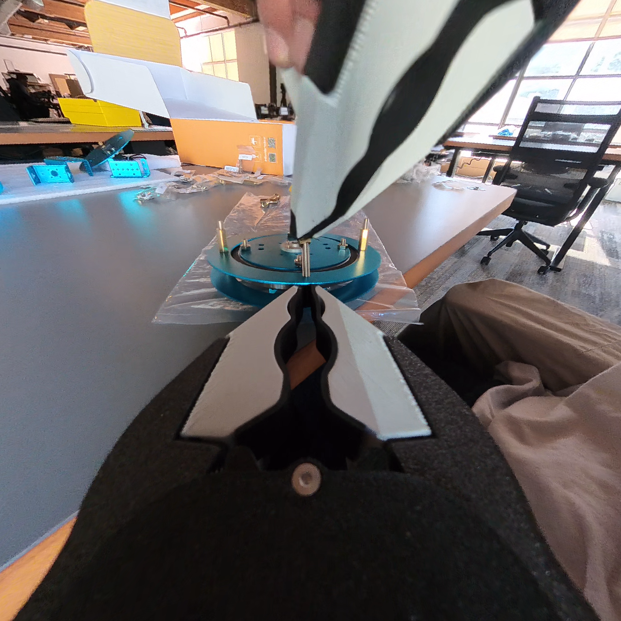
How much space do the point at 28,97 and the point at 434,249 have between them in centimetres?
710.6

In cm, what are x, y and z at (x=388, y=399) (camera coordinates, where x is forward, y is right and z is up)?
(7.2, 2.2, -2.5)

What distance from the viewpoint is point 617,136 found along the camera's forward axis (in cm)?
362.9

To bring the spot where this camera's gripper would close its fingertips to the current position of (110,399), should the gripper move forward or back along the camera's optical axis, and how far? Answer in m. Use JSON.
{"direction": "back", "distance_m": 0.033}

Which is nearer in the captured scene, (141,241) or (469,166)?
(141,241)

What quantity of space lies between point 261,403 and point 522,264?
256.1 centimetres

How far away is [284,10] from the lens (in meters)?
0.086

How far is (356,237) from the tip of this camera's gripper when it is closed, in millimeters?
159

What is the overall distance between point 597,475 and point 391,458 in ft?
0.643

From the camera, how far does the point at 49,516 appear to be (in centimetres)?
8.5

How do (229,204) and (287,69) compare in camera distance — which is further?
(229,204)

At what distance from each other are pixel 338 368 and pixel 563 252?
2.689m

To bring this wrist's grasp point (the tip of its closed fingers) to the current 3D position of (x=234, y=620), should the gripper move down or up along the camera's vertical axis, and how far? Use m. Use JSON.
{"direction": "down", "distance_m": 0.058}

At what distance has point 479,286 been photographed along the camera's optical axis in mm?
369

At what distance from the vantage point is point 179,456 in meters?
0.059

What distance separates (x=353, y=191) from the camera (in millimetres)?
115

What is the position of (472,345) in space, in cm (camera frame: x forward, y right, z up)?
(35.2, 21.8, -4.7)

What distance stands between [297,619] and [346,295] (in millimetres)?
134

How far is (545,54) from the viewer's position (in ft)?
13.015

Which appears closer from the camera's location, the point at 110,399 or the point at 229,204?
the point at 110,399

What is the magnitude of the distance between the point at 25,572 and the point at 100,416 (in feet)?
0.157

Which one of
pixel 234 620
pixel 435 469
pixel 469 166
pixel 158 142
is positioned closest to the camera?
pixel 234 620

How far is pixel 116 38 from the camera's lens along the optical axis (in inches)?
38.42

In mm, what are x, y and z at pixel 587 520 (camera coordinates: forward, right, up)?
(138, 147, -112)

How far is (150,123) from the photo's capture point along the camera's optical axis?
1430 millimetres

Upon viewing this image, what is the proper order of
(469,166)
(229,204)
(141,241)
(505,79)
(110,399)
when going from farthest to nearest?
(469,166)
(229,204)
(141,241)
(110,399)
(505,79)

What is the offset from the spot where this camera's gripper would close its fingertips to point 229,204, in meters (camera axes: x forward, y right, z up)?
(0.214, -0.114, 0.134)
